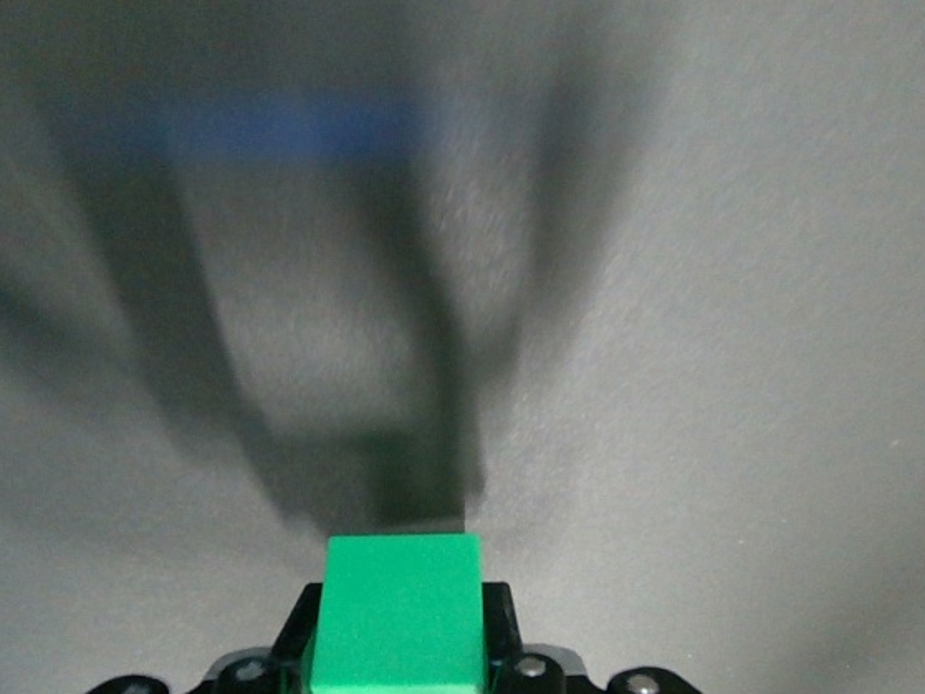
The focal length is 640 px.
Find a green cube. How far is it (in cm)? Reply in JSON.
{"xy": [397, 666], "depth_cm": 12.9}
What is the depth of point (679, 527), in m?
0.184
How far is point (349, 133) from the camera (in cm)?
10.3
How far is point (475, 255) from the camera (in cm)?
11.9
